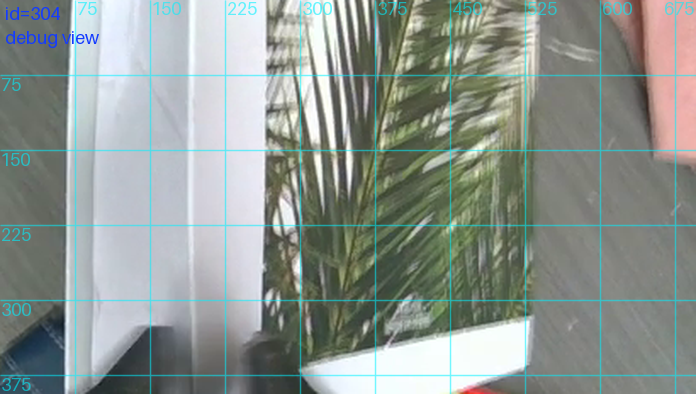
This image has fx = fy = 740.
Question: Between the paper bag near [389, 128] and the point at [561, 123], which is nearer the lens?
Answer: paper bag near [389, 128]

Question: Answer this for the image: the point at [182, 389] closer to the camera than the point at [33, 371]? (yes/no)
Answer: Yes

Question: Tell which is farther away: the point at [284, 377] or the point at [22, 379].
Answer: point at [22, 379]

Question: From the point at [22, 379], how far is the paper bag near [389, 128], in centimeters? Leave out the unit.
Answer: 14.0

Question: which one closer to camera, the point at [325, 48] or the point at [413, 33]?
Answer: point at [325, 48]

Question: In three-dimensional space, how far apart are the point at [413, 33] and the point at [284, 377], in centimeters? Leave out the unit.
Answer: 12.1

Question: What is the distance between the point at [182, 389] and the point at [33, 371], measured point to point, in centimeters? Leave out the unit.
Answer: 11.2

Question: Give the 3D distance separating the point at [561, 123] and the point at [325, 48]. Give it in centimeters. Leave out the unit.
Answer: 17.6

